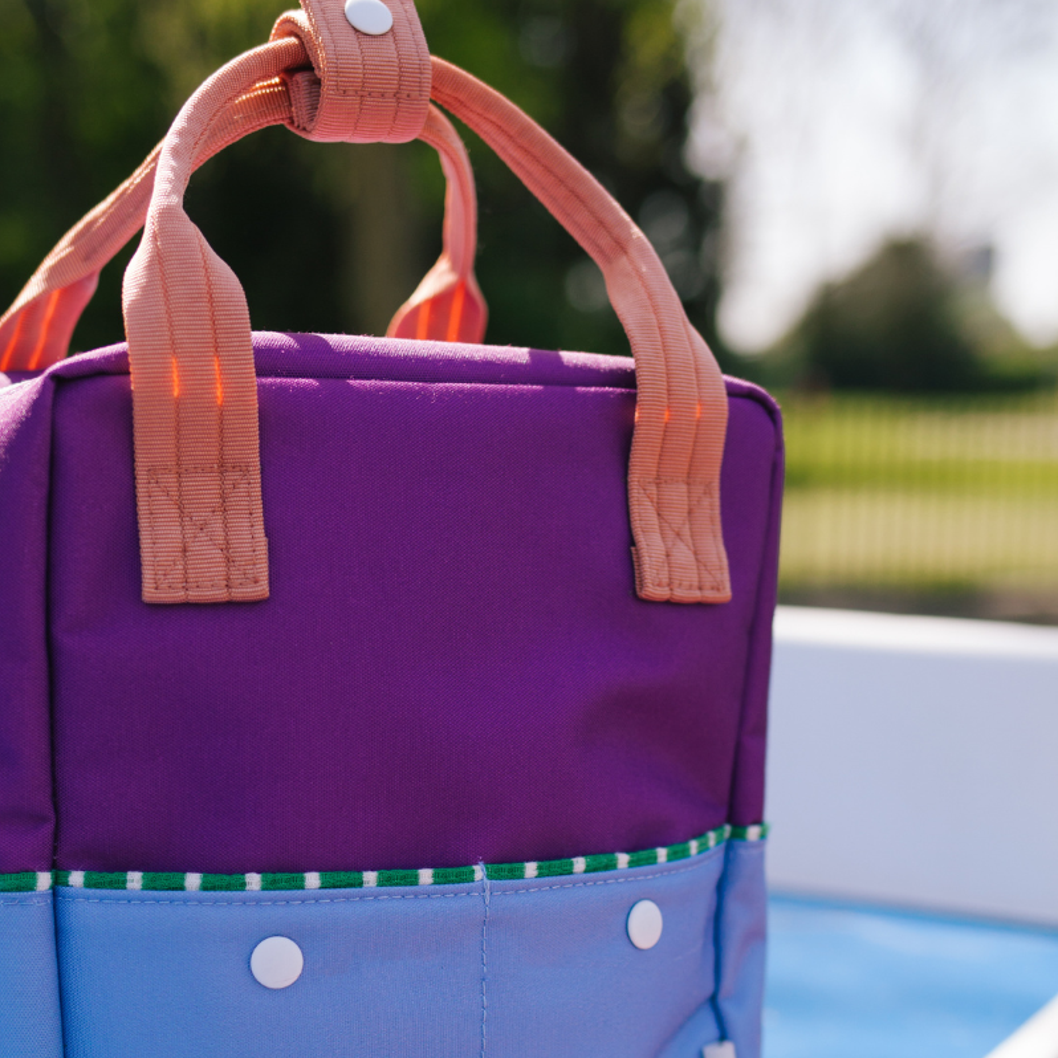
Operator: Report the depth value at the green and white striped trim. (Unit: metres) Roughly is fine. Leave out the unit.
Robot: 0.68
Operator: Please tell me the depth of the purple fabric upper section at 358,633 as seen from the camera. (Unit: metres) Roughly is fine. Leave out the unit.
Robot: 0.68
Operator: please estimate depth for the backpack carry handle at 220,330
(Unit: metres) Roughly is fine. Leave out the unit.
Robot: 0.66
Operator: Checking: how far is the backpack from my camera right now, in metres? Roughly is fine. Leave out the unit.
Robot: 0.68
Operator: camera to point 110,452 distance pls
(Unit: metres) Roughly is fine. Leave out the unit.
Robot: 0.65
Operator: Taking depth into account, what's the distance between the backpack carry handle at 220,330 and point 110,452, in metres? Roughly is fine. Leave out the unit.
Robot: 0.05
